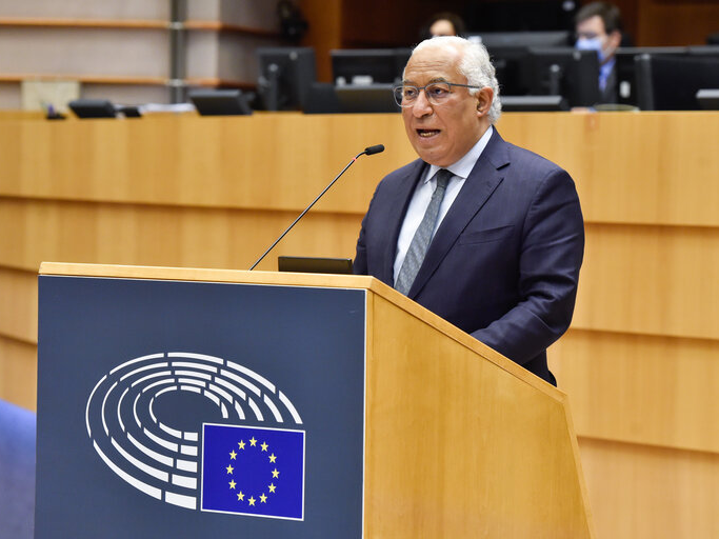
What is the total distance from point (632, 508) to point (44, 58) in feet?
36.9

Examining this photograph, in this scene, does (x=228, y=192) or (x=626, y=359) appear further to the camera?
(x=228, y=192)

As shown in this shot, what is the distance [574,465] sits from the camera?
352cm

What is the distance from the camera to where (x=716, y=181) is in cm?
571

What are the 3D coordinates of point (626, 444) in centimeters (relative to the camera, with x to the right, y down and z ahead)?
(77, 50, 604)

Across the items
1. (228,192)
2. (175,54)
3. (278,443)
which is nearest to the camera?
(278,443)

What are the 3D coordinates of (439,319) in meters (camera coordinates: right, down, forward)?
(0.12, 0.07, 3.15)

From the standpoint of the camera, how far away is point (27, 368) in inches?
358

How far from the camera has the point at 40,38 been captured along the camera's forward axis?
16.5 m

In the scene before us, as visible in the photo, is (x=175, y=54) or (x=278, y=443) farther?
(x=175, y=54)

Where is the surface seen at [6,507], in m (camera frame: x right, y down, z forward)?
(-1.82, 1.23, 10.88)

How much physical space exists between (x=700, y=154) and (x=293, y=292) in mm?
2854

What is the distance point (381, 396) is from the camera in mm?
3039

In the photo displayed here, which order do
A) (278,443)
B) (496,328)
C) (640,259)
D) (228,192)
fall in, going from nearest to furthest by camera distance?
(278,443), (496,328), (640,259), (228,192)

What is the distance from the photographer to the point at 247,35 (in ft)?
55.8

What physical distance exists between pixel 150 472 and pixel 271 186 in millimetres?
4044

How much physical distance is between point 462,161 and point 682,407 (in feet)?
6.00

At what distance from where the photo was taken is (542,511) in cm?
343

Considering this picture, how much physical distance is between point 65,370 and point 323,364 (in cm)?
50

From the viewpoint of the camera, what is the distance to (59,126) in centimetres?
861

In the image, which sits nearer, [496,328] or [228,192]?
[496,328]

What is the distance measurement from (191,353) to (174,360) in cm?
4

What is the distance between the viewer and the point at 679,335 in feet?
19.2
